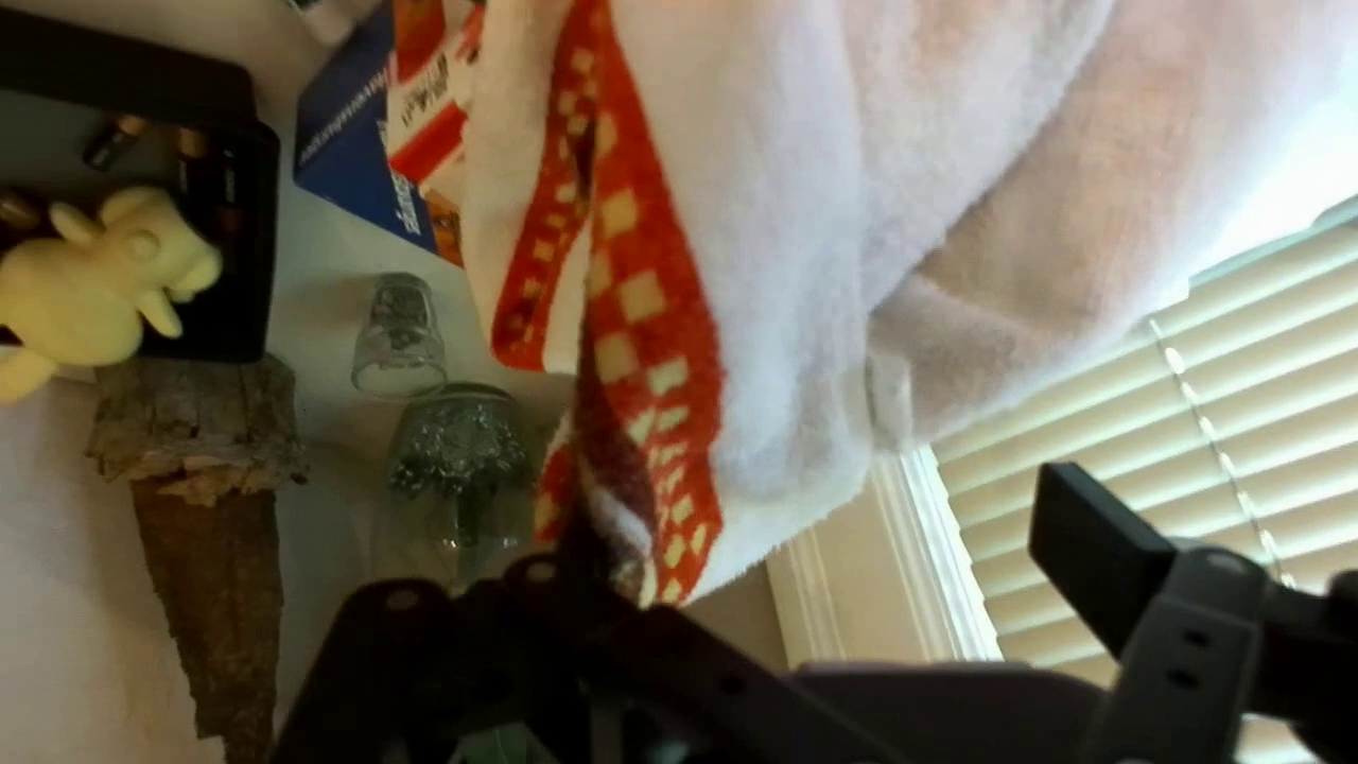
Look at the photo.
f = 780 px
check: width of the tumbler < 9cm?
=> yes
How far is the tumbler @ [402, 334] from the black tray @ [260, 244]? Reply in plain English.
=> I'd say 9.8cm.
